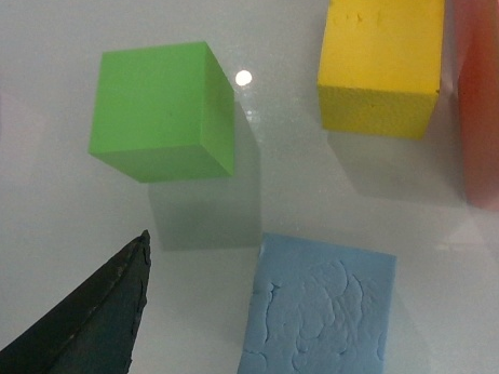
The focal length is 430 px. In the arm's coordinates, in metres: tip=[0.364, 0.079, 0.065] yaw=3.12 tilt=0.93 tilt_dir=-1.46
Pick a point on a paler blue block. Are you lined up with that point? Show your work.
Paler blue block: at (320, 308)
Spot straight below the gripper: (330, 280)
Offset right in the image ≈ -0.005 m
Offset up in the image ≈ -0.011 m
Image right, in the arm's axes = (cos(yaw), sin(yaw)) = (cos(3.12), sin(3.12)) = (-1.000, 0.022)
Image up, in the arm's axes = (-sin(yaw), cos(yaw)) = (-0.022, -1.000)
Move = offset right × image right + offset up × image up = -0.005 × (-1.000, 0.022) + (-0.011) × (-0.022, -1.000) = (0.005, 0.011) m
New position = tip + move = (0.364, 0.079) + (0.005, 0.011) = (0.369, 0.090) m
Distance to move = √(0.005² + 0.011²) = 0.012 m
Lined up (within 0.02 m)? 0.012 < 0.02, so yes
